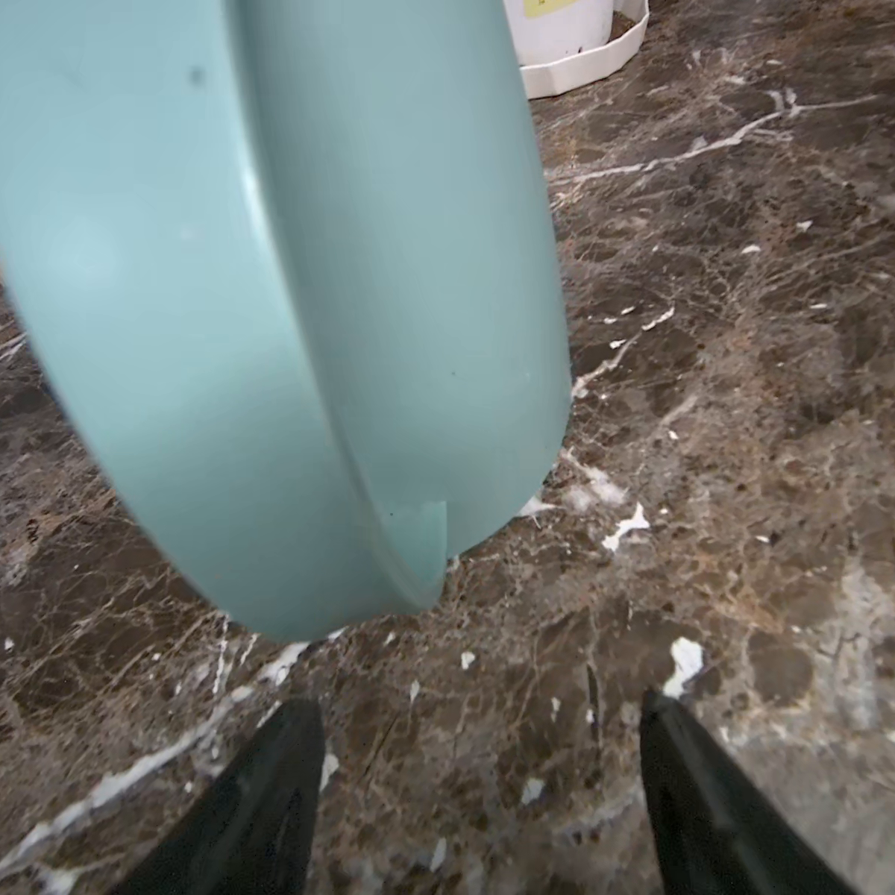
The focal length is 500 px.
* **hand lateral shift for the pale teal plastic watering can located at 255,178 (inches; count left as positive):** 0.8
